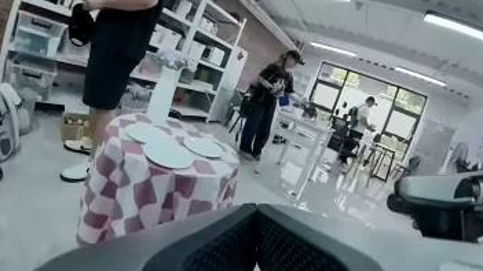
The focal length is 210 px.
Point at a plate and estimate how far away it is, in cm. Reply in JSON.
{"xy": [202, 146], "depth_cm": 77.0}
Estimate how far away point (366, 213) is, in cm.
224.1
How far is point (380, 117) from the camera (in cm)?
491.6
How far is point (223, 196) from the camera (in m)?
0.677
